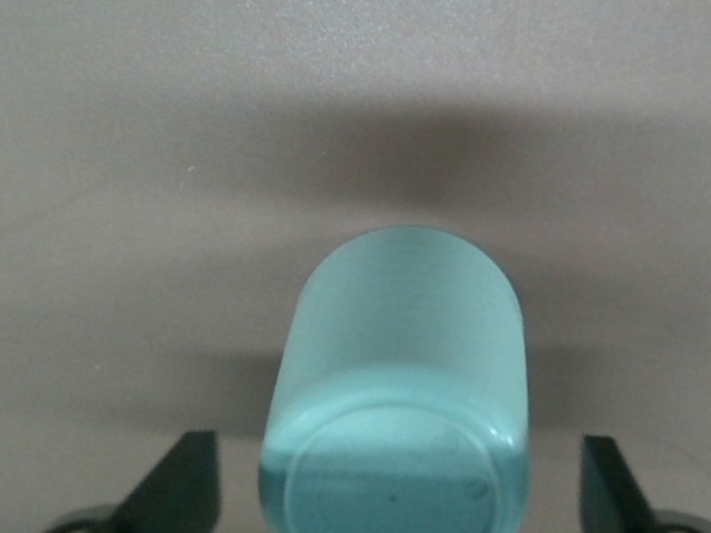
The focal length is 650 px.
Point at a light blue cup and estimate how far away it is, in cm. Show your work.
Pixel: (395, 473)
Edges: (268, 415), (527, 415)
Apparent size = 527 − 268 = 259 px
Actual size ≈ 5.6 cm
Distance from the camera = focal length × actual size / apparent size = 650 × 5.6 / 259 = 14.1 cm
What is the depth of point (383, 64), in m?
0.193
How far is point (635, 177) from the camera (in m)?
0.204
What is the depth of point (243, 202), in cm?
20.1
